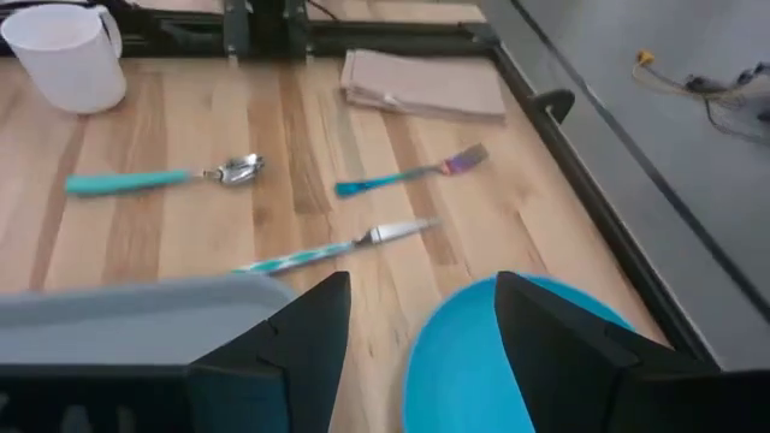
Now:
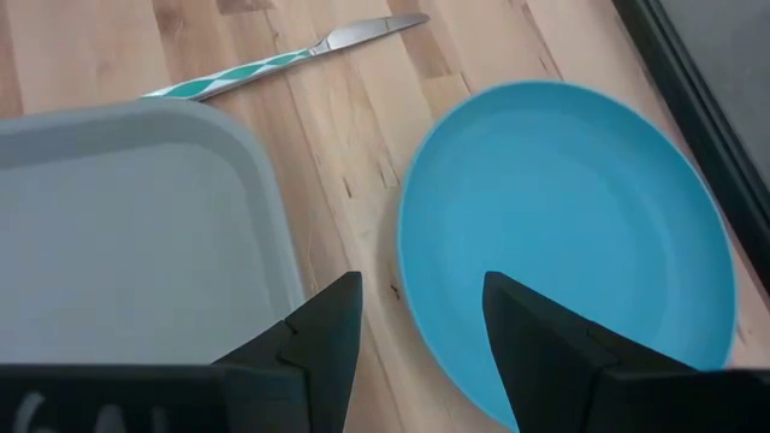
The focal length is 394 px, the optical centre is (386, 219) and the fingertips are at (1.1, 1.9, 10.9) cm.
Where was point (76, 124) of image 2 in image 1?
[189, 286]
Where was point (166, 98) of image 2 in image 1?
[249, 272]
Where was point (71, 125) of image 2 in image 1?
[186, 287]
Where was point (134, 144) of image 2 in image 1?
[221, 303]
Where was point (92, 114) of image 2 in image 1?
[201, 280]
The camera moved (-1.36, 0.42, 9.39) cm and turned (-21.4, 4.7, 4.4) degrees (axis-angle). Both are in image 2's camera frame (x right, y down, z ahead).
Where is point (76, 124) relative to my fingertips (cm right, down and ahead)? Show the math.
Same point in image 1: (189, 286)
Lens distortion: small
Without the rotation = (189, 286) rotated by (21.4, -4.7, -4.4) degrees = (147, 154)
Shift in x = 147 - 76 = 71 px
Pixels from centre = 147 - 386 = -239 px
Depth = (focal length * move right - pixels from centre * move ahead) / shift = (394 * (-1.36) - (-239) * 9.39) / 71 = (-535.84 - (-2244.21)) / 71 = 1708.37 / 71 = 24.1 cm
Right of the camera: about -19.3 cm
Down from the camera: about -5.8 cm
Offset = (right, down, depth) - fingertips = (-19.3, -5.8, 24.1) - (1.1, 1.9, 10.9) = (-20.4, -7.7, 13.2) cm
Would closing now pinch that exact spot? no
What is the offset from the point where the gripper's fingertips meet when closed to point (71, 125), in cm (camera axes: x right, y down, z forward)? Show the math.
Same point in image 1: (186, 287)
Lens distortion: small
Without the rotation = (186, 287) rotated by (21.4, -4.7, -4.4) degrees = (144, 155)
Shift in x = 144 - 71 = 73 px
Pixels from centre = 144 - 386 = -242 px
Depth = (focal length * move right - pixels from centre * move ahead) / shift = (394 * (-1.36) - (-242) * 9.39) / 73 = (-535.84 - (-2272.38)) / 73 = 1736.54 / 73 = 23.8 cm
Right of the camera: about -19.3 cm
Down from the camera: about -5.7 cm
Offset = (right, down, depth) - fingertips = (-19.3, -5.7, 23.8) - (1.1, 1.9, 10.9) = (-20.4, -7.6, 12.9) cm
Would closing now pinch that exact spot? no
